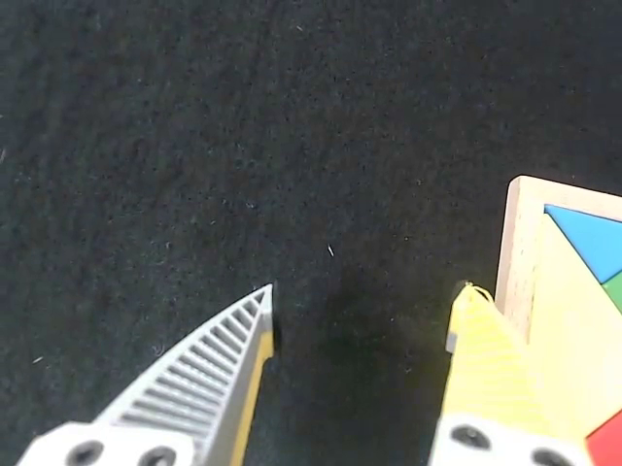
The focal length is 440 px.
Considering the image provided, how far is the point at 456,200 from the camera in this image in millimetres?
175

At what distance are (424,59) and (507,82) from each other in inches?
1.43

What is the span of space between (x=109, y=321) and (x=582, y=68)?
0.218 meters

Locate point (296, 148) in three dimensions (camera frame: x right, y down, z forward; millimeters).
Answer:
(-1, -32, 178)

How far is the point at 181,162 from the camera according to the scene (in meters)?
0.176

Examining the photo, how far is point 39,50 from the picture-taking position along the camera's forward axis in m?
0.185

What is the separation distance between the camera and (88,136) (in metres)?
0.177

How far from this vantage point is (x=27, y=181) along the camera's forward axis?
0.565 feet

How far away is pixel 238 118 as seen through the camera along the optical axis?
0.181 meters

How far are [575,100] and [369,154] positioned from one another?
9.1 centimetres

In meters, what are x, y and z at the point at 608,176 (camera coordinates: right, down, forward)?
(0.125, -0.021, 0.179)

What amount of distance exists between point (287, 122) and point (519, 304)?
113 millimetres

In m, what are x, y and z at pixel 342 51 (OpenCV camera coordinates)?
(0.018, -0.075, 0.189)

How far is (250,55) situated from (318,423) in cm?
14.8

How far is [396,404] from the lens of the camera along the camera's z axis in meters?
0.158

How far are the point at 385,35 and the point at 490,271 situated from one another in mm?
108

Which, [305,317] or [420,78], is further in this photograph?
[420,78]

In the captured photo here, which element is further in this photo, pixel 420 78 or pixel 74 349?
pixel 420 78

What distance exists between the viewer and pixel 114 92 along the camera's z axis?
0.182 metres

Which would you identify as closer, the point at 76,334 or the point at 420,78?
the point at 76,334

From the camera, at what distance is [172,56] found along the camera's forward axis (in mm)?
186
